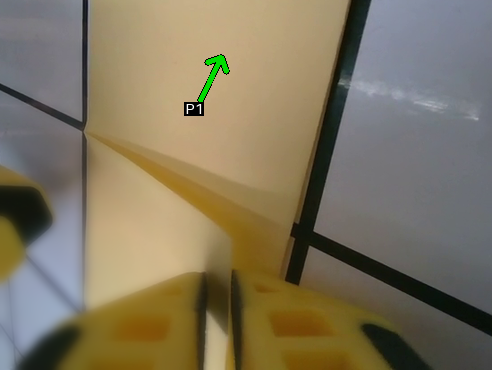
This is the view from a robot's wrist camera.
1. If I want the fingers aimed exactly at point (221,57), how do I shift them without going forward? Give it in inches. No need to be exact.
right 0 inches, up 2 inches
